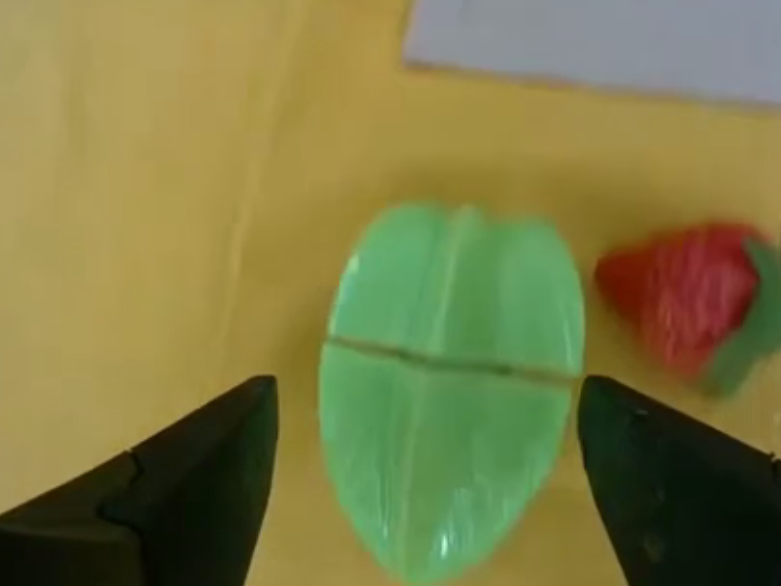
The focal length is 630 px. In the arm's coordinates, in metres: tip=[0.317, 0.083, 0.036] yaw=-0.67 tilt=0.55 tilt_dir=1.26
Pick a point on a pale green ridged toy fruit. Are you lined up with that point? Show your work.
Pale green ridged toy fruit: at (452, 405)
Where the gripper would land: (435, 408)
Gap right in the image ~ 0.002 m
Gap up in the image ~ 0.000 m
Image right, in the arm's axes = (cos(yaw), sin(yaw)) = (cos(-0.67), sin(-0.67)) = (0.784, -0.621)
Image up, in the arm's axes = (-sin(yaw), cos(yaw)) = (0.621, 0.784)
Move = gap right * image right + gap up * image up = 0.002 * (0.784, -0.621) + 0.000 * (0.621, 0.784) = (0.002, -0.001) m
Target = tip + move = (0.317, 0.083) + (0.002, -0.001) = (0.319, 0.082) m
Distance to move = sqrt(0.002**2 + (-0.001)**2) = 0.002 m
Lined up (within 0.02 m)? 0.002 < 0.02, so yes
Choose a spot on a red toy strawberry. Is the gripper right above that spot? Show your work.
Red toy strawberry: at (693, 303)
Where the gripper would land: (435, 408)
Gap right in the image ~ 0.047 m
Gap up in the image ~ 0.019 m
Image right, in the arm's axes = (cos(yaw), sin(yaw)) = (cos(-0.67), sin(-0.67)) = (0.784, -0.621)
Image up, in the arm's axes = (-sin(yaw), cos(yaw)) = (0.621, 0.784)
Move = gap right * image right + gap up * image up = 0.047 * (0.784, -0.621) + 0.019 * (0.621, 0.784) = (0.049, -0.014) m
Target = tip + move = (0.317, 0.083) + (0.049, -0.014) = (0.366, 0.069) m
Distance to move = sqrt(0.049**2 + (-0.014)**2) = 0.051 m
Lined up (within 0.02 m)? 0.051 >= 0.02, so no
